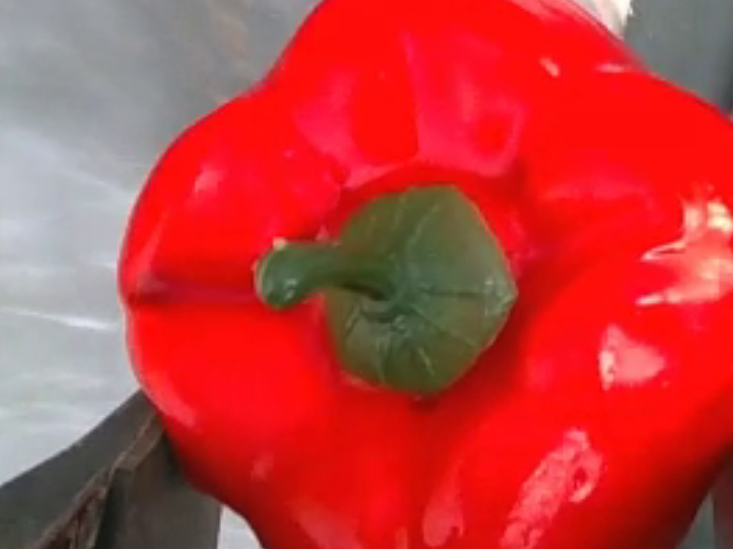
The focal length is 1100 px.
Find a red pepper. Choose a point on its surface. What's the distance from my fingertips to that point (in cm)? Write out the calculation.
Where the fingertips would meet: at (477, 378), depth ≈ 14.9 cm
Red pepper: at (469, 291), depth ≈ 10.1 cm
Forward = object depth − fingertip depth = 10.1 − 14.9 = -4.8 cm
Right of the fingertips ≈ 0.0 cm
Down from the fingertips ≈ -1.4 cm
Straight-line distance = √(forward² + right² + down²) = √((-4.8)² + 0.0² + (-1.4)²) = 5.0 cm
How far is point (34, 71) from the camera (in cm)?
19.1
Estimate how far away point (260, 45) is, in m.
0.193
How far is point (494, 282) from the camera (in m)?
0.101
